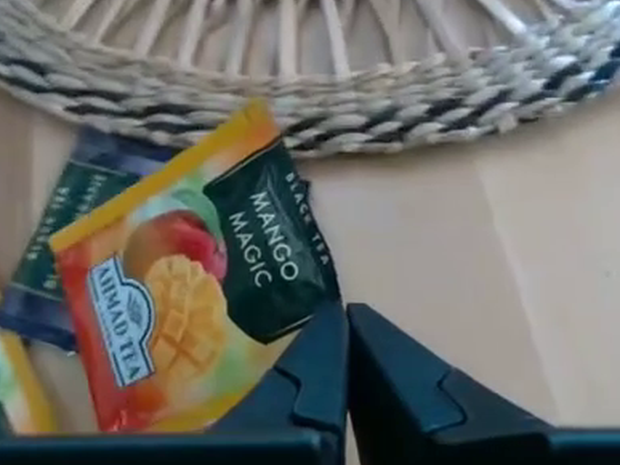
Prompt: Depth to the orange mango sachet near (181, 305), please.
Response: From the lens, the orange mango sachet near (181, 305) is about 12.5 centimetres away.

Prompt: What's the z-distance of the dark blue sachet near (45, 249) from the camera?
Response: Relative to the camera, the dark blue sachet near (45, 249) sits at a depth of 15.1 centimetres.

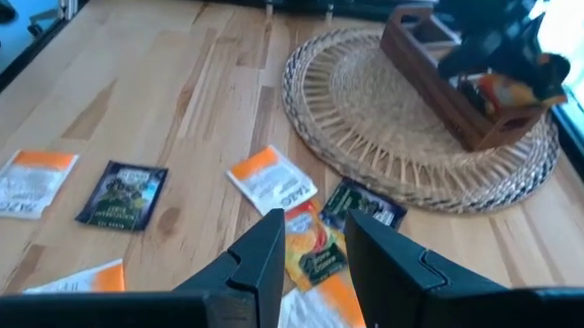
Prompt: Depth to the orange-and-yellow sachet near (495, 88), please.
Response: From the lens, the orange-and-yellow sachet near (495, 88) is about 37.5 centimetres away.

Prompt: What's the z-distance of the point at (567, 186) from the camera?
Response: Relative to the camera, the point at (567, 186) sits at a depth of 39.4 centimetres.

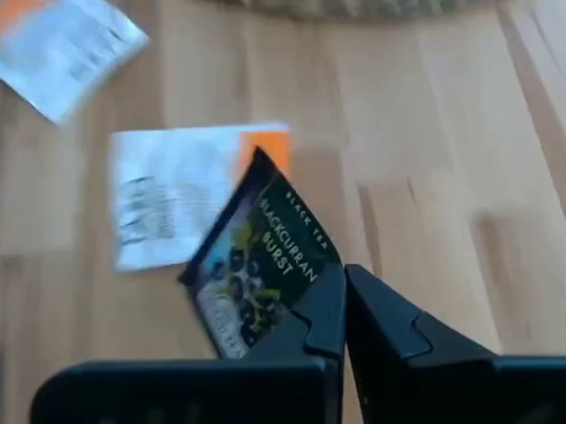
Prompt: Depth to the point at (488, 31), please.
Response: From the lens, the point at (488, 31) is about 19.1 centimetres away.

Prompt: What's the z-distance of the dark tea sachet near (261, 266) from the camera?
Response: Relative to the camera, the dark tea sachet near (261, 266) sits at a depth of 13.0 centimetres.

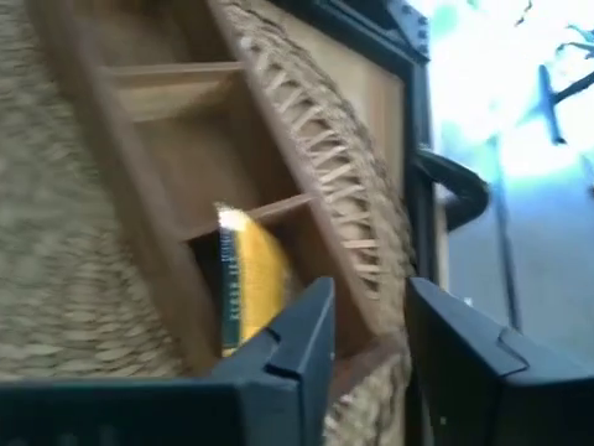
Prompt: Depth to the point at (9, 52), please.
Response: From the lens, the point at (9, 52) is about 20.9 centimetres away.

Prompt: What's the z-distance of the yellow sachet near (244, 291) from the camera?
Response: Relative to the camera, the yellow sachet near (244, 291) sits at a depth of 15.2 centimetres.

